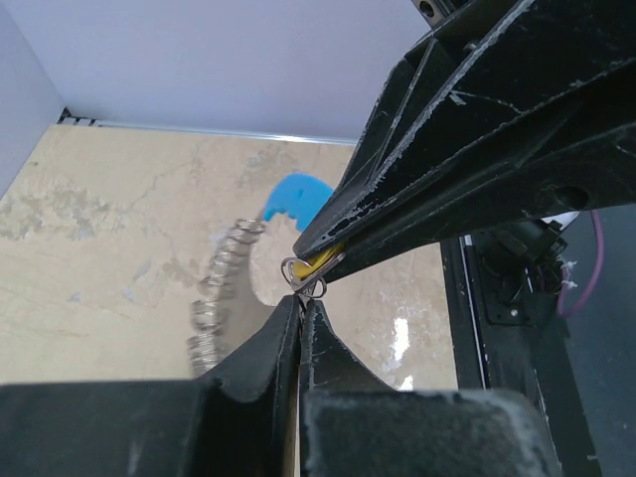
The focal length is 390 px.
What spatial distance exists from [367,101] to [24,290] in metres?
0.614

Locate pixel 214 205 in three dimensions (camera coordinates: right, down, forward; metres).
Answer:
(-0.179, -0.059, 0.629)

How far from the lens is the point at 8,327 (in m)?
0.503

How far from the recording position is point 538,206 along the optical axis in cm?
9.2

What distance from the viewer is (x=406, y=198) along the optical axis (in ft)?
0.340

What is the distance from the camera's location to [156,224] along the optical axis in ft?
1.979

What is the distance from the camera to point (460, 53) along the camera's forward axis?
11.1 centimetres

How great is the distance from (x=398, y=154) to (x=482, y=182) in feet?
0.070

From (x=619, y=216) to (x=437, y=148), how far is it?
2.406 feet

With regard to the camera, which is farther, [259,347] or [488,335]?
[488,335]

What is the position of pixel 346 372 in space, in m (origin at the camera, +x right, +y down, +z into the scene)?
(0.004, 0.027, 0.079)

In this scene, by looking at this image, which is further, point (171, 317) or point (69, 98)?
point (69, 98)

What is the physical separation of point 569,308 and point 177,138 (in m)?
0.702

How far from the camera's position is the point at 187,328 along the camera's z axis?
516mm

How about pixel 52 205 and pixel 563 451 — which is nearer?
pixel 563 451

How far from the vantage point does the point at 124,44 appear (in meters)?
0.640

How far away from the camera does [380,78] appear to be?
0.662m

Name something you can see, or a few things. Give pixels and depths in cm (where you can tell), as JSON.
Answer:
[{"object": "keyring", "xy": [305, 270]}, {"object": "table", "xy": [100, 258], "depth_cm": 56.5}]
